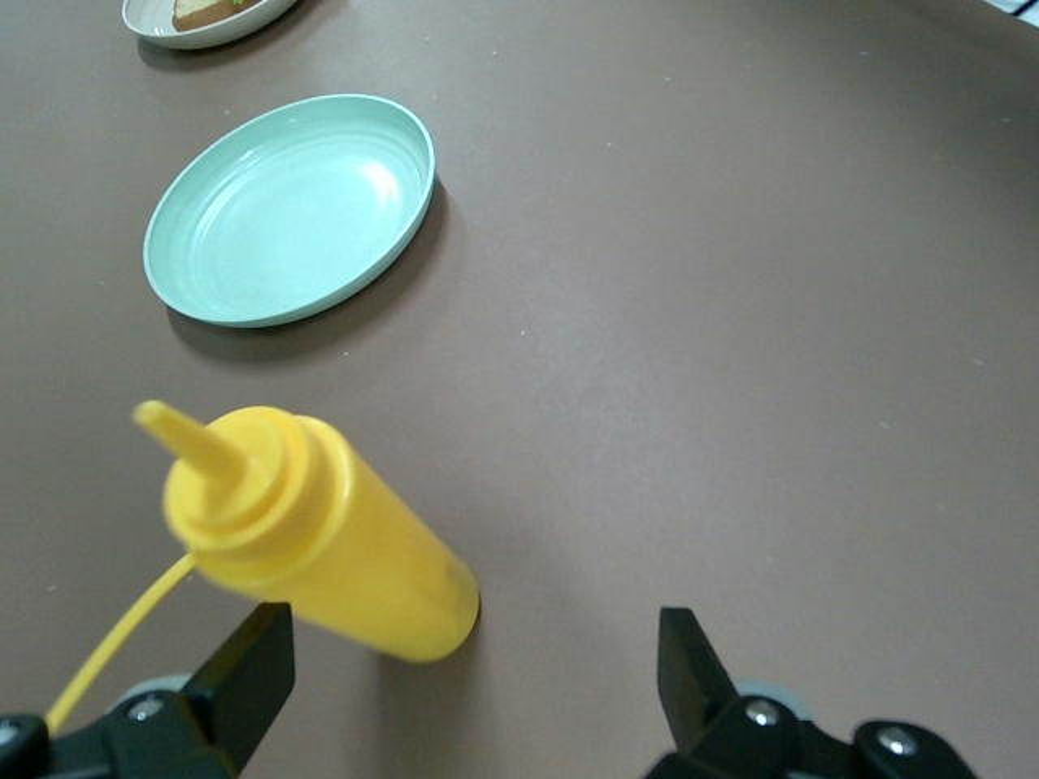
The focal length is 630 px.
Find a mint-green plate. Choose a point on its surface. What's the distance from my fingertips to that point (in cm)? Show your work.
Where the fingertips would meet: pixel (482, 620), depth ≈ 16.4 cm
Mint-green plate: pixel (293, 205), depth ≈ 42.5 cm
Ahead = object depth − fingertip depth = 42.5 − 16.4 = 26.1 cm
Right of the fingertips ≈ -14.6 cm
Down from the fingertips ≈ -18.7 cm
Straight-line distance = √(ahead² + right² + down²) = √(26.1² + (-14.6)² + (-18.7)²) = 35.3 cm
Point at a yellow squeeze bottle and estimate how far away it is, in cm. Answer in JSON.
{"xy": [317, 546], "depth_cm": 15.1}
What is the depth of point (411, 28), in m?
0.52
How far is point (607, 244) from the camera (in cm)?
35.9
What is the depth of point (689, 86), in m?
0.41
